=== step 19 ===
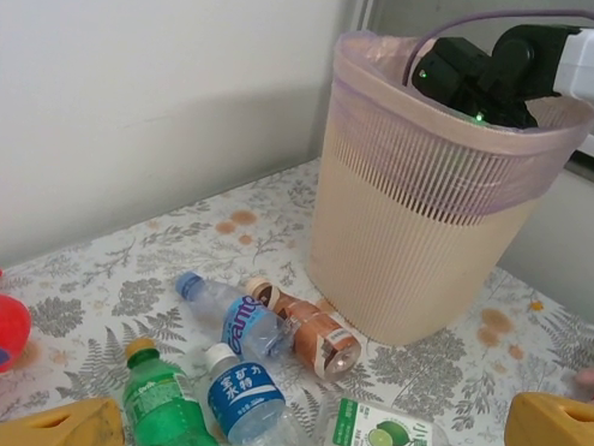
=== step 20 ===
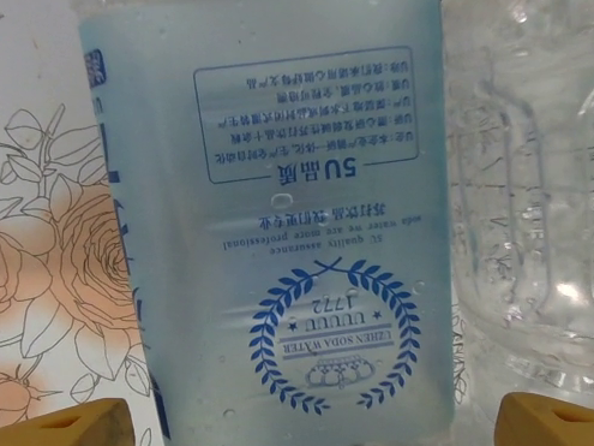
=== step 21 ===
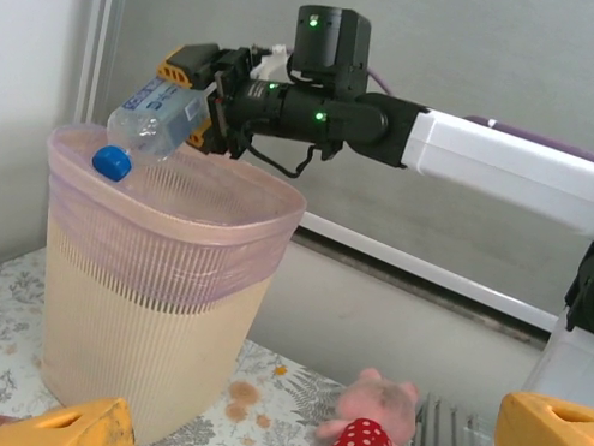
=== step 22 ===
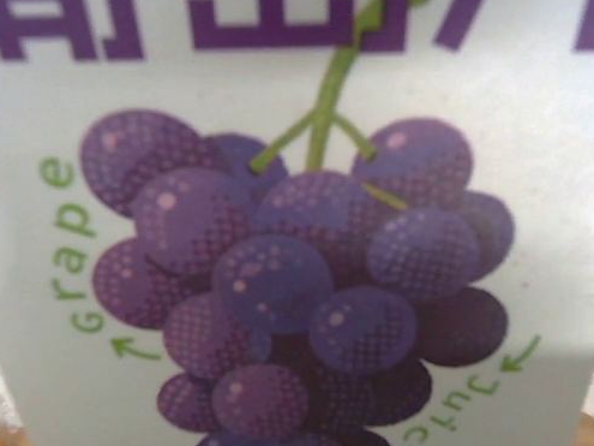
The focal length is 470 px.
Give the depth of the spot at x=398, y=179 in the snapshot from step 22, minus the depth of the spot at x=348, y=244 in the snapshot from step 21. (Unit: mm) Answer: -776
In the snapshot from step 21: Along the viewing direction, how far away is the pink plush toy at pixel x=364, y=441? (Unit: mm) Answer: 561
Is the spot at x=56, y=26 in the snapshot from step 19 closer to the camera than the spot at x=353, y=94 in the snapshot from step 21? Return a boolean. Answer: False
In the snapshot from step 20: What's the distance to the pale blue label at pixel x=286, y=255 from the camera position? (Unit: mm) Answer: 74
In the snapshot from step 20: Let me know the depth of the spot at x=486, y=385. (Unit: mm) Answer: 139
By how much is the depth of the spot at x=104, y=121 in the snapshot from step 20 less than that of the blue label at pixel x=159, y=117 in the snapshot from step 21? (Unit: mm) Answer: 389
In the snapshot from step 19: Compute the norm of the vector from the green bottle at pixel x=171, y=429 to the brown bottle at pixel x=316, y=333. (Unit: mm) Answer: 174
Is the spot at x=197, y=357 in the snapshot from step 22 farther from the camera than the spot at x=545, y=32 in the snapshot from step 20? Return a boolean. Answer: False
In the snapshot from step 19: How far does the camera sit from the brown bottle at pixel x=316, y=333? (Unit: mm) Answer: 498
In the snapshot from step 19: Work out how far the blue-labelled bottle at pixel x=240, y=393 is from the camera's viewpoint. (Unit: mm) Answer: 421
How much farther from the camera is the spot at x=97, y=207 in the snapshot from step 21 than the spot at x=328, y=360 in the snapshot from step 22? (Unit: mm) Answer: 383
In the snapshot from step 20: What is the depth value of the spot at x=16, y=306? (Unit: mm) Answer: 130
